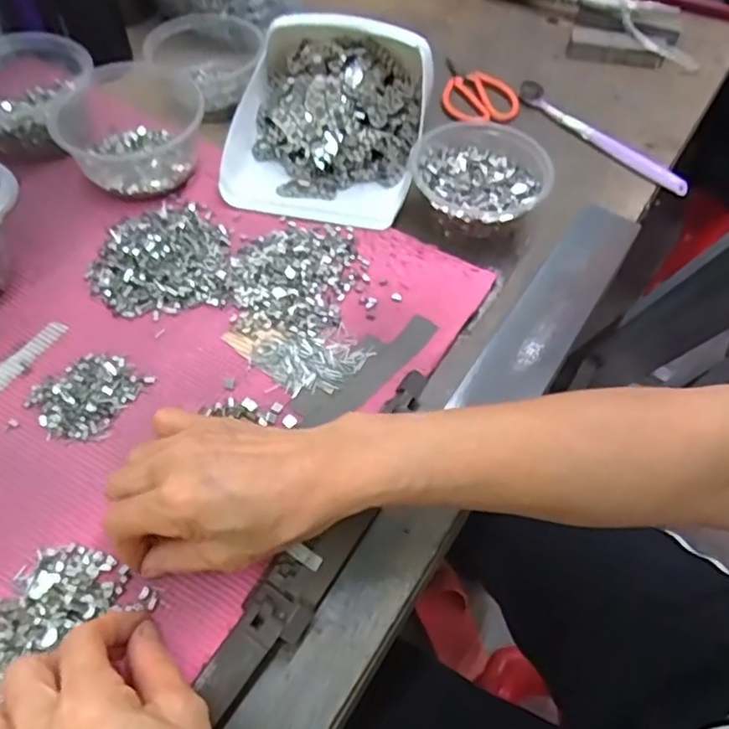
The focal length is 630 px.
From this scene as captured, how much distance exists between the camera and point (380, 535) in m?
0.37

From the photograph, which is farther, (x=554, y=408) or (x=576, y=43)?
(x=576, y=43)

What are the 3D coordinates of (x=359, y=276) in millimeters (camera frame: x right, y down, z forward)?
(-4, -65, 461)

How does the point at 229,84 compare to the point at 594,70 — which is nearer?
the point at 229,84

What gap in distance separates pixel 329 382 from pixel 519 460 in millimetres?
149

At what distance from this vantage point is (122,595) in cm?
33.4

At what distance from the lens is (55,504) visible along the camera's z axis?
1.195 feet

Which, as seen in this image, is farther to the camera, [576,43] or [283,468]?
[576,43]

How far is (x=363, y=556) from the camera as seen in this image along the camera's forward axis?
362 mm

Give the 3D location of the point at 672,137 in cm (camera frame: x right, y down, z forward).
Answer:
(28.5, -21.1, 58.1)

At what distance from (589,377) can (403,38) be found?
29.93 inches

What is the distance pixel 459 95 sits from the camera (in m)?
0.60

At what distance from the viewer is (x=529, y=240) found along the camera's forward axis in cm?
49.4

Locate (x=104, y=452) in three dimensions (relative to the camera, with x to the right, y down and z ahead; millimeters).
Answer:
(-158, 53, 382)

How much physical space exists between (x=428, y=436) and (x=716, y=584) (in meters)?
0.33

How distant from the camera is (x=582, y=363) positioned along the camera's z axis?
111.4 centimetres

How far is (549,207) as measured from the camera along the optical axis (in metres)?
0.51

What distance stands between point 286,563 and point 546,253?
0.31m

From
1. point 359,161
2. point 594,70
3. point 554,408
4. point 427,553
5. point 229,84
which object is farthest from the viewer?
point 594,70

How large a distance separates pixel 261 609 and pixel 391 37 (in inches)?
17.51

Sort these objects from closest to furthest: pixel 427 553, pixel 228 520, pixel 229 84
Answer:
1. pixel 228 520
2. pixel 427 553
3. pixel 229 84

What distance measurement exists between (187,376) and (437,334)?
6.76 inches

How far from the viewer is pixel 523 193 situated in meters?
0.48
